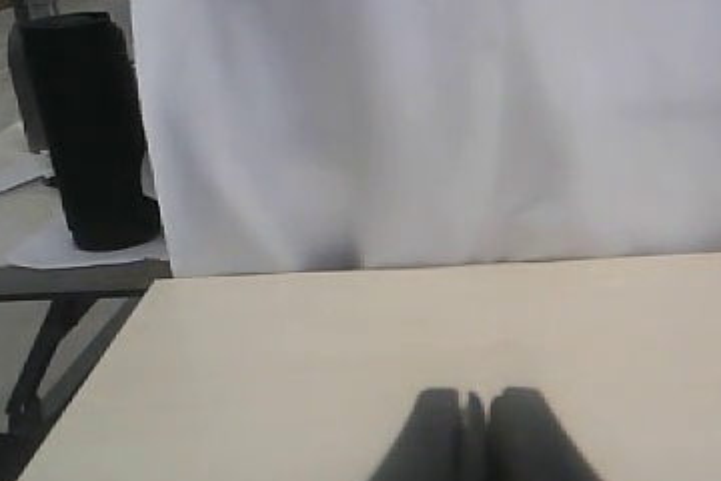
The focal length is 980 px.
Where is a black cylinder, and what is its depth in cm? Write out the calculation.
Location: (77, 55)
Edges: (67, 14), (125, 247)
Span in pixels = sqrt((125 - 67)^2 + (247 - 14)^2) = 240 px
Actual span ≈ 17.9 cm
Distance from the camera = focal length * actual span / span in pixels = 980 * 17.9 / 240 = 73.1 cm
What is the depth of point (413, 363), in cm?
57.4
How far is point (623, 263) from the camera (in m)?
0.681
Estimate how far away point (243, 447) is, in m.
0.506
